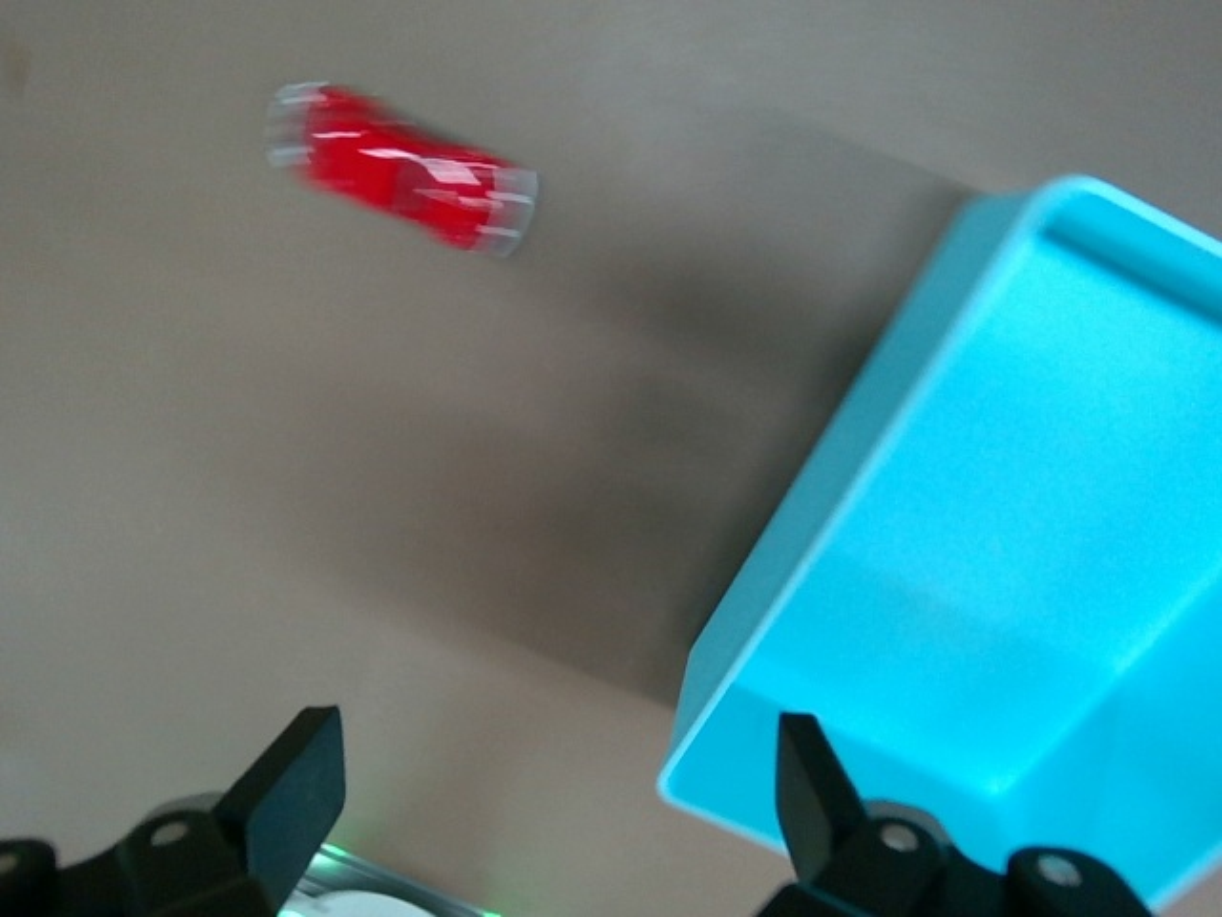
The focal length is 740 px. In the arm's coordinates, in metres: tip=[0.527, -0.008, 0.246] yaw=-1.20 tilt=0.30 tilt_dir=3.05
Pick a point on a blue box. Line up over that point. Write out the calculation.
Blue box: pixel (978, 583)
Where the gripper would land: (652, 401)
Error right in the picture ~ 0.182 m
Error up in the picture ~ -0.100 m
Picture right, in the arm's axes = (cos(yaw), sin(yaw)) = (cos(-1.20), sin(-1.20)) = (0.362, -0.932)
Picture up, in the arm's axes = (-sin(yaw), cos(yaw)) = (0.932, 0.362)
Move = error right * picture right + error up * picture up = 0.182 * (0.362, -0.932) + (-0.100) * (0.932, 0.362) = (-0.027, -0.206) m
New position = tip + move = (0.527, -0.008) + (-0.027, -0.206) = (0.500, -0.214) m
Distance to move = sqrt((-0.027)**2 + (-0.206)**2) = 0.208 m
Lined up already (within 0.02 m)? 0.208 >= 0.02, so no
